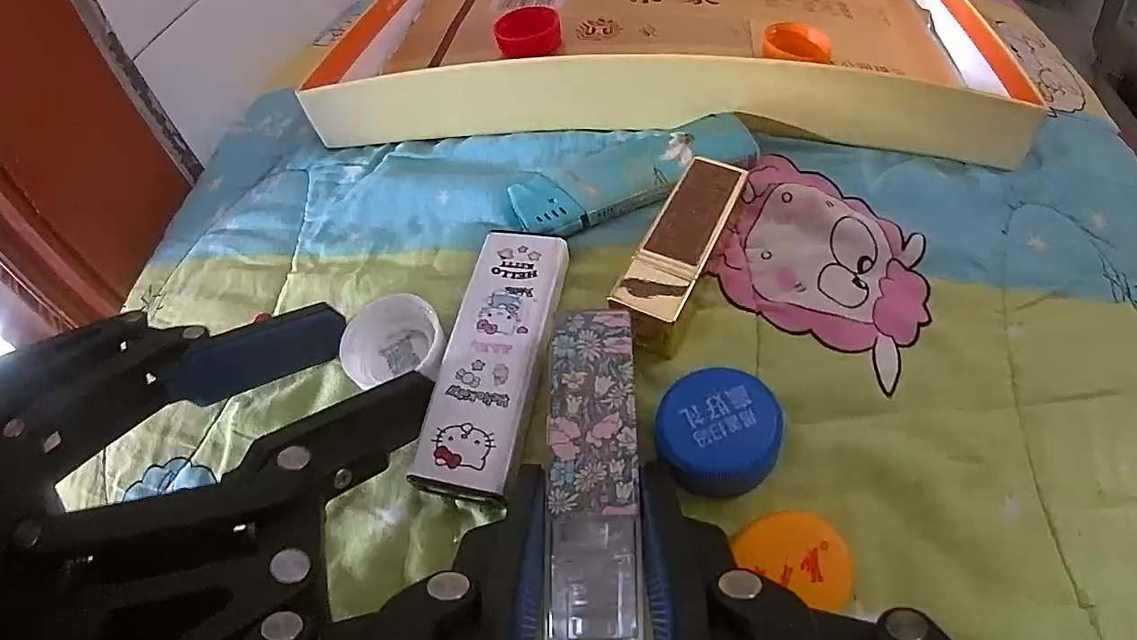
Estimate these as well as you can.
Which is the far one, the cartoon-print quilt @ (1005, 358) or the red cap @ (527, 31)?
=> the red cap
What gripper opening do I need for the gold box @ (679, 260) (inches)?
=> ~0.7 inches
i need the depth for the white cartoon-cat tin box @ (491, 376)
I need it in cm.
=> ~13.8 centimetres
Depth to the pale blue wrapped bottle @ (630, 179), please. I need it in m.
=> ~0.170 metres
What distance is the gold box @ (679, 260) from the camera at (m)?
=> ~0.141 metres
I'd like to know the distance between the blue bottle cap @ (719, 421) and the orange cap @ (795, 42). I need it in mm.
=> ~181 millimetres
